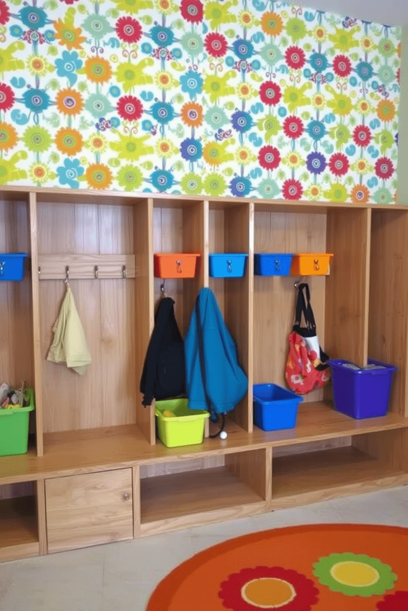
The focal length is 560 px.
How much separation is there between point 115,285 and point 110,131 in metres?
0.79

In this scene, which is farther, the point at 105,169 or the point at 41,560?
the point at 105,169

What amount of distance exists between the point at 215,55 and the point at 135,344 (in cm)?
161

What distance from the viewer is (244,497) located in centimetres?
289

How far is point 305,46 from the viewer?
322cm

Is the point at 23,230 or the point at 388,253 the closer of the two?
the point at 23,230

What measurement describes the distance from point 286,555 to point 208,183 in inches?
74.4

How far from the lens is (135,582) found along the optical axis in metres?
2.26

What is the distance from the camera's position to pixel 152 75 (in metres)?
2.92

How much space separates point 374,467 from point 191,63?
8.19 feet

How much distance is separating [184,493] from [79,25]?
2426 millimetres

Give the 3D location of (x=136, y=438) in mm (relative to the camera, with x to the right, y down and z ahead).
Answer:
(-339, 673, 2848)

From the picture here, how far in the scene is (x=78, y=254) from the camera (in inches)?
113

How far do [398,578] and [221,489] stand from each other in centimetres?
100

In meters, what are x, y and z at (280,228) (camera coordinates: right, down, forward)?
(0.45, -0.45, 3.30)

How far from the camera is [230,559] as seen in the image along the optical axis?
2.41 metres

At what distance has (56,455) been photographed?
8.55ft

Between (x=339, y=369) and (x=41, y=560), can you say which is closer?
(x=41, y=560)

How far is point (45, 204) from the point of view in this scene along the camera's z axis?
9.28ft

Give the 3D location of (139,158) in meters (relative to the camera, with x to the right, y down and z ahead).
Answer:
(-0.33, -0.76, 2.93)

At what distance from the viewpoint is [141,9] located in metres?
2.87
